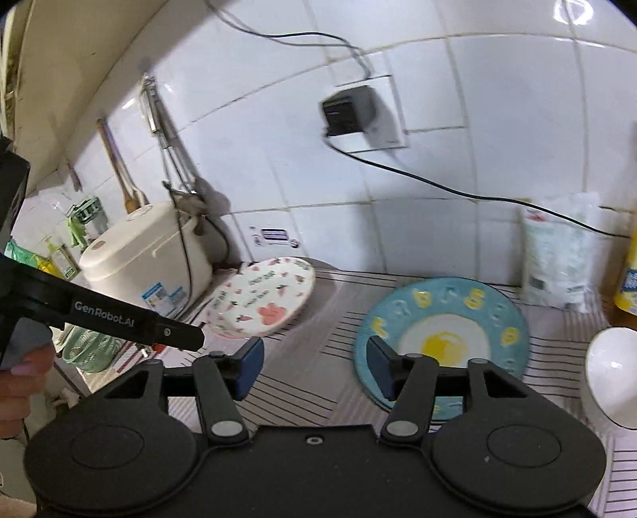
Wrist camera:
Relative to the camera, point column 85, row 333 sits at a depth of 55.7 centimeters.
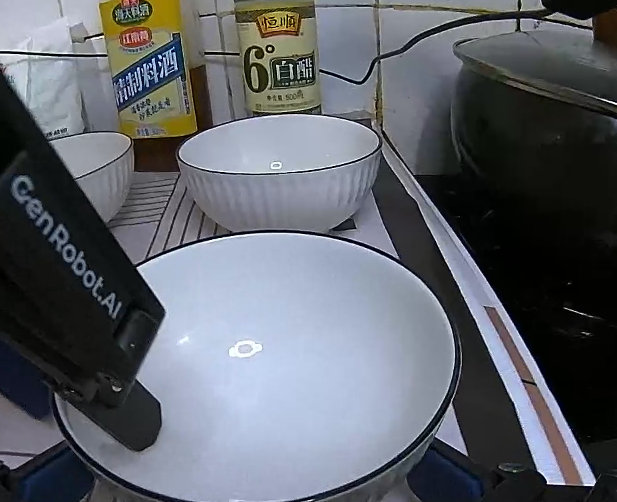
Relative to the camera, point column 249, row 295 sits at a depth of 17.7 centimeters.
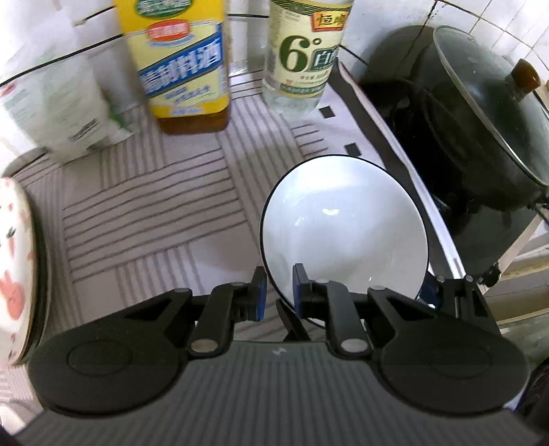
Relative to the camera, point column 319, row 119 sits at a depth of 26.5 centimeters.
